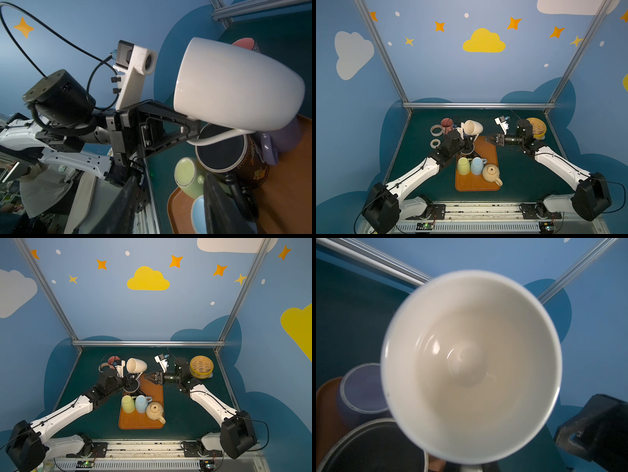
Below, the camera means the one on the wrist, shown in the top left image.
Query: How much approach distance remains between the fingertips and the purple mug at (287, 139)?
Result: approximately 131 mm
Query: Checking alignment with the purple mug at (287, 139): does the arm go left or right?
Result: right
